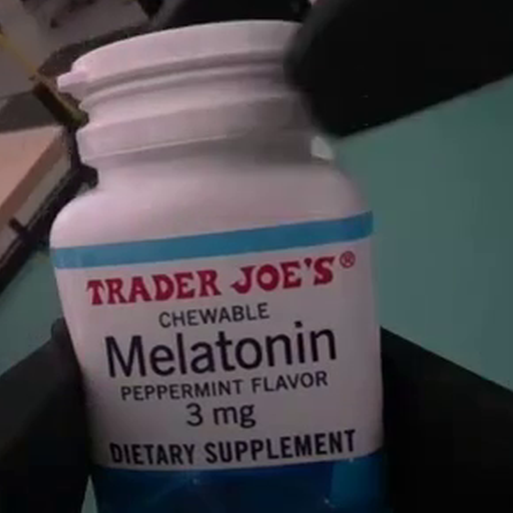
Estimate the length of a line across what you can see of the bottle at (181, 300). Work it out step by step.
True size: about 4.3 cm
Endpoints: (64, 308), (369, 288)
Size in pixels = sqrt((369 - 64)^2 + (308 - 288)^2) = 306 px
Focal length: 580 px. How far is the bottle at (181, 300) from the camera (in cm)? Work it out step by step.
Distance = focal length * true size / size in pixels = 580 * 4.3 / 306 = 8.2 cm
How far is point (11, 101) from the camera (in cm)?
400.6
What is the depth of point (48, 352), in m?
0.091
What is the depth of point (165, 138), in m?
0.075
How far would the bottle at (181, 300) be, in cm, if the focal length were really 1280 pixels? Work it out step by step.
Distance = focal length * true size / size in pixels = 1280 * 4.3 / 306 = 18.0 cm
